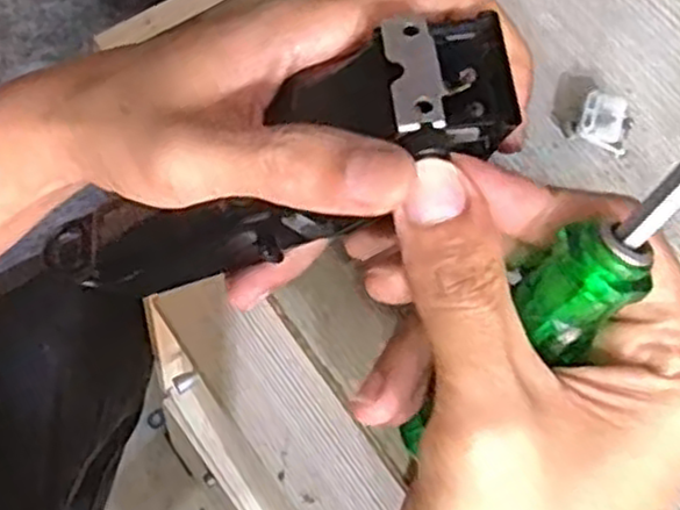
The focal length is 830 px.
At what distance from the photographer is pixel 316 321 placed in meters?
0.298

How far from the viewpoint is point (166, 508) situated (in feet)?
3.638

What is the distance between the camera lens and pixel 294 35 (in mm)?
243

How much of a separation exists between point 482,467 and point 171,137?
0.391 feet

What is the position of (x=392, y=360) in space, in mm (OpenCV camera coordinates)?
(13, 30, 242)

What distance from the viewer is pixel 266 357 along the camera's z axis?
56.3cm

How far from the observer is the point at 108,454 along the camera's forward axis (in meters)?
0.717

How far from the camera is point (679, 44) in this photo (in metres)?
0.365

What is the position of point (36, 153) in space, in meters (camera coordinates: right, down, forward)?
(-0.107, -0.036, 0.276)

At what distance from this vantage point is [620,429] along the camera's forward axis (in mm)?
214

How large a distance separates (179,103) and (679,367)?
148mm

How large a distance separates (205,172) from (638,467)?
131 millimetres

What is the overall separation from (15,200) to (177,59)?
94 millimetres

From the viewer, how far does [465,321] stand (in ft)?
0.691

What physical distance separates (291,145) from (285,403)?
37.0 centimetres

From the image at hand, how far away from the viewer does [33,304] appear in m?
0.663

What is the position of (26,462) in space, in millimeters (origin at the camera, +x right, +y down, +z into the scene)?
(-232, 154, 578)

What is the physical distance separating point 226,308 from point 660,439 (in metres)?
0.382
